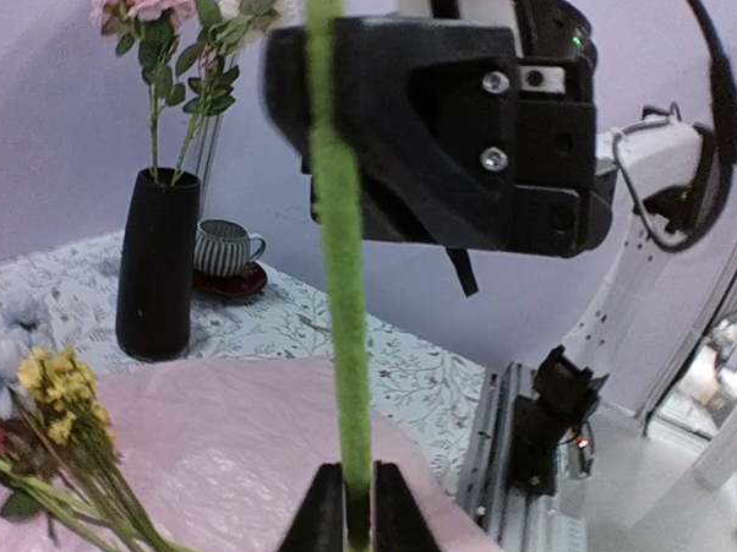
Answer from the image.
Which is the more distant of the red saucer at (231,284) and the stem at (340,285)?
Looks like the red saucer.
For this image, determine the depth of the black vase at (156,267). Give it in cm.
I'd say 39.9 cm.
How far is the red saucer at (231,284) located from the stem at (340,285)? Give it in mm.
606 mm or so.
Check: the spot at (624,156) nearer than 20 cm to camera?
no
